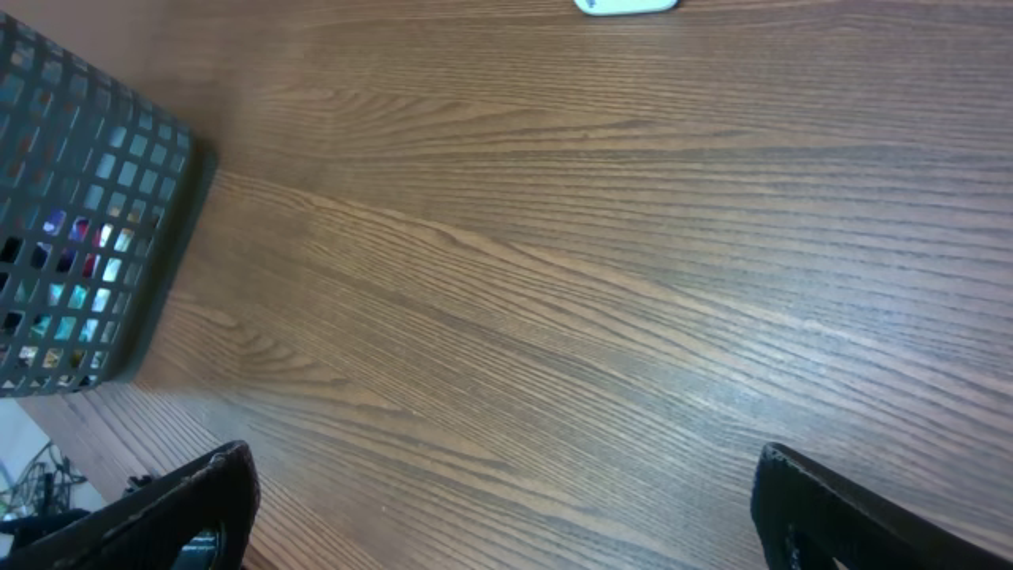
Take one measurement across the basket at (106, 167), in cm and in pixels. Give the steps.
Real size ≈ 35.0 cm
Opposite edges: (106, 75), (106, 380)
Size in pixels = 380 - 75 = 305 px
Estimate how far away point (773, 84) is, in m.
0.358
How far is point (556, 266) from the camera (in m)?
0.405
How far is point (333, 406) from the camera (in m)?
0.479
